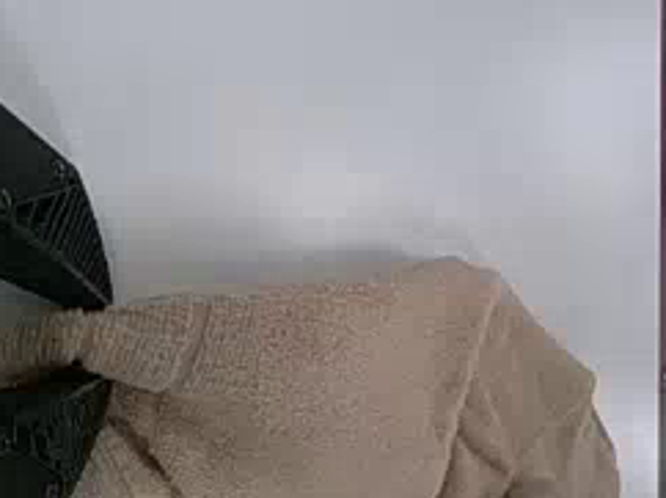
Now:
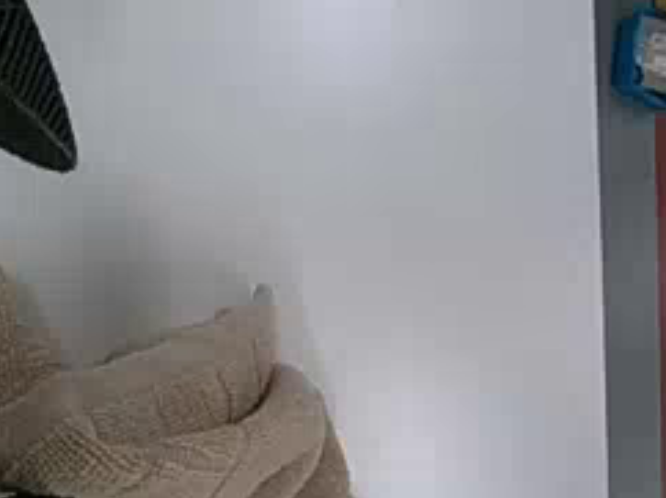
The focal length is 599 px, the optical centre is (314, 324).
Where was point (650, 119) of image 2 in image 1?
out of view
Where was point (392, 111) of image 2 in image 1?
out of view
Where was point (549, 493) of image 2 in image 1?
[620, 178]
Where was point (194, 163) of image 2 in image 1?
out of view
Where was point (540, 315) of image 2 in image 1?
out of view
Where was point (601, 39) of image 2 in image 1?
out of view
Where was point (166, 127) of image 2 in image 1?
out of view
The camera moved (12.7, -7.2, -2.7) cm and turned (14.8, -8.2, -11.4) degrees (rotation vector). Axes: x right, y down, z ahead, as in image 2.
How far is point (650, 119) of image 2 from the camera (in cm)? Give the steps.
Match in image 1: out of view, so can't triangulate
Depth by eye: about 186.3 cm
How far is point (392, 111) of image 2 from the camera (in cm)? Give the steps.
Match in image 1: out of view, so can't triangulate
Depth by eye: about 34.1 cm
